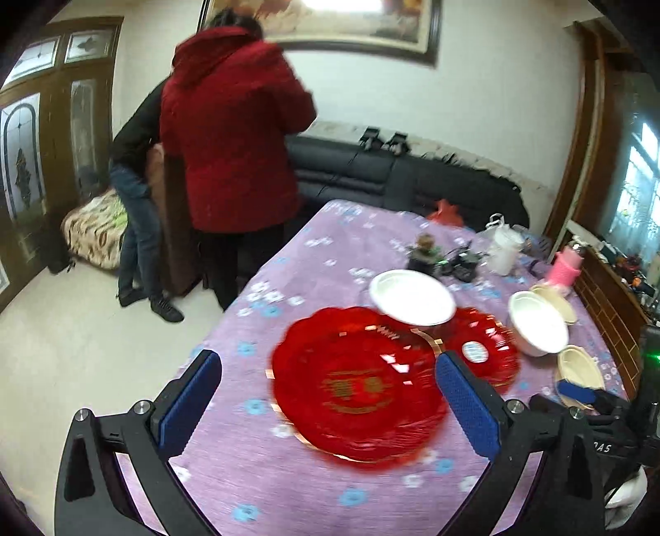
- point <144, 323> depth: 116 centimetres
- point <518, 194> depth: 132 centimetres
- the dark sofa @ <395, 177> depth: 141 centimetres
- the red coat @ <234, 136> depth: 61 centimetres
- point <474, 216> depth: 140 centimetres
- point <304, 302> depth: 39 centimetres
